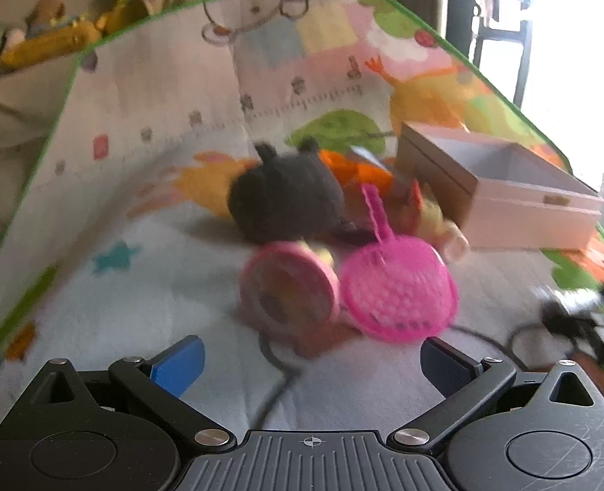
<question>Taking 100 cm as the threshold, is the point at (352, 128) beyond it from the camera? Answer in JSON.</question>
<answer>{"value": false}</answer>
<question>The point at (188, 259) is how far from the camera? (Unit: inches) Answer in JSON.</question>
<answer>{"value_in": 9.4}</answer>
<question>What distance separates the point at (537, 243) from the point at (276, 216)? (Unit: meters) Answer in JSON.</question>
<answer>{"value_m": 0.271}</answer>
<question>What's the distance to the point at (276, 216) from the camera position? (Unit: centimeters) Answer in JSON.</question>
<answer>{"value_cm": 23.8}</answer>
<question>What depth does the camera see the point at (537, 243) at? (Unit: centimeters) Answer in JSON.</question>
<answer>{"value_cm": 29.5}</answer>
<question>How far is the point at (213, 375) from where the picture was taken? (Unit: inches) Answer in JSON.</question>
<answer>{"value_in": 6.4}</answer>
